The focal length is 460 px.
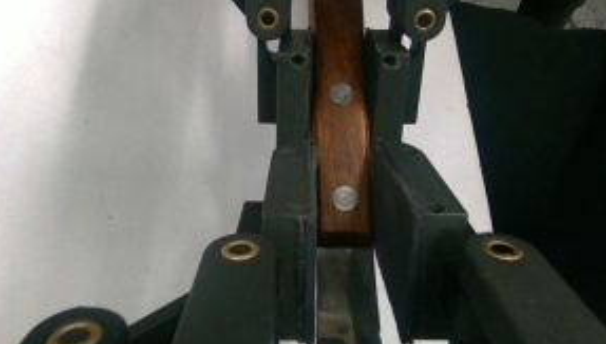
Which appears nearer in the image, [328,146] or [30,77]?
[328,146]

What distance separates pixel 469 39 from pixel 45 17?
0.766ft

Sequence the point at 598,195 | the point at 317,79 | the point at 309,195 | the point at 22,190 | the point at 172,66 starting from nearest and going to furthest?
the point at 309,195 < the point at 317,79 < the point at 22,190 < the point at 172,66 < the point at 598,195

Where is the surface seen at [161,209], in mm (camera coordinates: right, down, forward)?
(-47, 13, 153)

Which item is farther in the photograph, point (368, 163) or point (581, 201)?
point (581, 201)

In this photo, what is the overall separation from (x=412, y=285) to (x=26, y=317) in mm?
122

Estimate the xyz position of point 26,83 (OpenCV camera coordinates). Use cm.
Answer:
(-10.1, -3.3, 16.4)

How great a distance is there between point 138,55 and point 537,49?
237 mm

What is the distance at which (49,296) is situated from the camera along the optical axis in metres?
0.140

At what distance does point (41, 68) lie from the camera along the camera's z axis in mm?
167

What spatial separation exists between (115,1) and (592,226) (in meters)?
0.248

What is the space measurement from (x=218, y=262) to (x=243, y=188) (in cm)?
9.3

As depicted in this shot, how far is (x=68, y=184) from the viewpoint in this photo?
0.153 metres

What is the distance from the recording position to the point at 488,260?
0.217 ft

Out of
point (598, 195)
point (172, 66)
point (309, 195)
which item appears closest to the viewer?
point (309, 195)

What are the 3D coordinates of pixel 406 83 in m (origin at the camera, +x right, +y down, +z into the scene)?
(0.021, -0.018, 0.092)

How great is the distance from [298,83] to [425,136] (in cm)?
9.4

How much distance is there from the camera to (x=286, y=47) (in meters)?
0.099

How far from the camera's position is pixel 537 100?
0.863 ft

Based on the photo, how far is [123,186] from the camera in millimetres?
155

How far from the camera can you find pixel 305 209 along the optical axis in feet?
0.238

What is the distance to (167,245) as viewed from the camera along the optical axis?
149 mm
